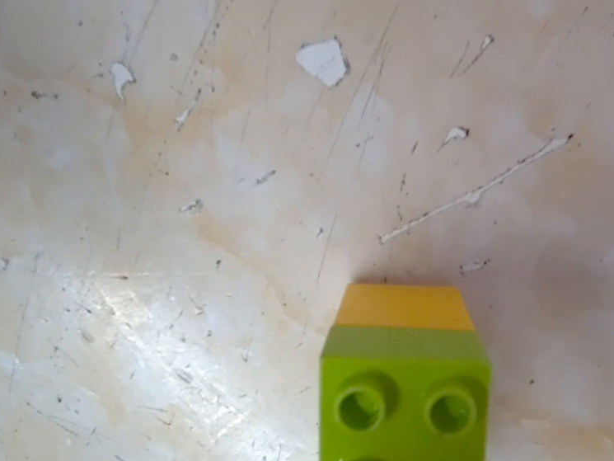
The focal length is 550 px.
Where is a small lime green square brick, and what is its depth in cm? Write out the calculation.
Position in the image: (403, 379)
Edges: (320, 423), (485, 428)
Apparent size = √((485 − 320)² + (428 − 423)²) = 165 px
Real size ≈ 3.0 cm
Distance from the camera = focal length × real size / apparent size = 550 × 3.0 / 165 = 10.0 cm
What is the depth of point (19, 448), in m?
0.170
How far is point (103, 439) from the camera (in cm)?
16.9
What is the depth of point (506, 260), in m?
0.157
